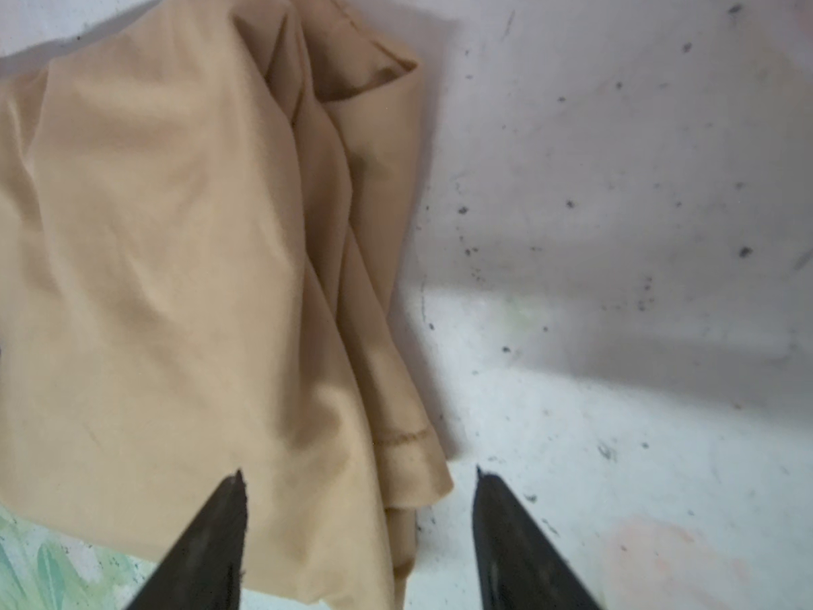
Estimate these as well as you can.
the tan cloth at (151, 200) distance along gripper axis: 2.1 inches
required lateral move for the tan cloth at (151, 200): left
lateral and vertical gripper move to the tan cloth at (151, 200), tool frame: left 2.2 inches, then up 1.6 inches
